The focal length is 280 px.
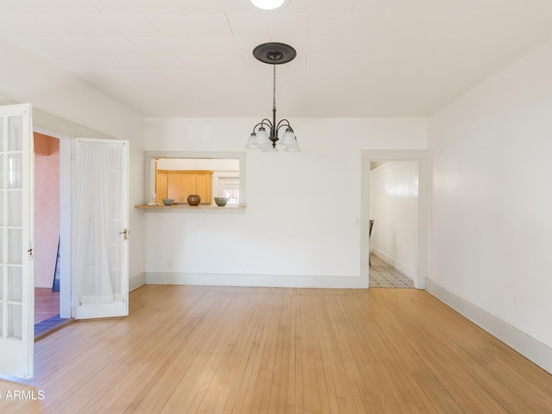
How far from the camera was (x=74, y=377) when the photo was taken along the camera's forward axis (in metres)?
2.22

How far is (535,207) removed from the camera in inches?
92.3

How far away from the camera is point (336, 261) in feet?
14.6

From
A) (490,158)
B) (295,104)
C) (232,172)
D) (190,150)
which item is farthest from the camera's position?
(232,172)

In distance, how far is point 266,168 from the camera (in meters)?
4.52

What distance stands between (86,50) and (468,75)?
382 cm

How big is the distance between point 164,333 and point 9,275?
139cm

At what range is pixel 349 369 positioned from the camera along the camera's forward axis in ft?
7.41

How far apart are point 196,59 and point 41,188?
347cm

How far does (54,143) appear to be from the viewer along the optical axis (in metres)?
4.36

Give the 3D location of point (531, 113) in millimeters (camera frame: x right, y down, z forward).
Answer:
(2266, -827, 2391)

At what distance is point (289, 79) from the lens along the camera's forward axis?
10.1 ft

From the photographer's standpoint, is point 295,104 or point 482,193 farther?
point 295,104

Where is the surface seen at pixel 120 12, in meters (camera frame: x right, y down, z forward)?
(-1.14, -1.44, 2.09)

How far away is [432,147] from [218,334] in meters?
3.95

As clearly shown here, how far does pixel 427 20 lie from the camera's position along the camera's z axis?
206cm

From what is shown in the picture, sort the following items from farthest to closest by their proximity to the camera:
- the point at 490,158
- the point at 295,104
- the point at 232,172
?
1. the point at 232,172
2. the point at 295,104
3. the point at 490,158

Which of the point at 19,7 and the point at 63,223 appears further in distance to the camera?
the point at 63,223

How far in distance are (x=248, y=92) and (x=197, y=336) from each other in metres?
2.86

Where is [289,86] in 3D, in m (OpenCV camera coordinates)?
(0.17, -1.42, 3.28)

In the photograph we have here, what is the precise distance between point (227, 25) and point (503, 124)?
110 inches

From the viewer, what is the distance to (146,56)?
2.71 metres

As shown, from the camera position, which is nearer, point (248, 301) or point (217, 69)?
point (217, 69)
